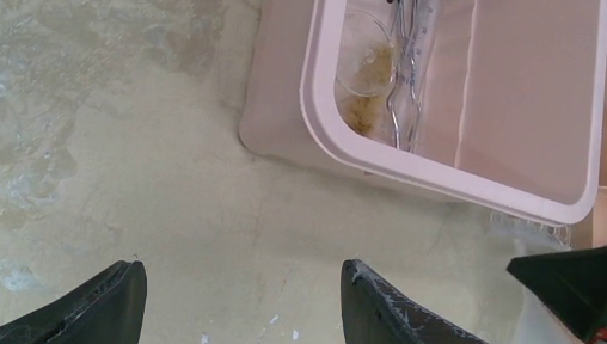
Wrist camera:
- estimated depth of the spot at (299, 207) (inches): 15.3
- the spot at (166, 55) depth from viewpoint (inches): 13.6
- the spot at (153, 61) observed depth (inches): 13.4
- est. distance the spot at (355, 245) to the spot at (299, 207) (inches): 2.3
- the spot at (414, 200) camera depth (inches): 17.6
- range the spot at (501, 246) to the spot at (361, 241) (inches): 6.5
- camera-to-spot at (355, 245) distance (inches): 16.2
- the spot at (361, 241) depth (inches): 16.4
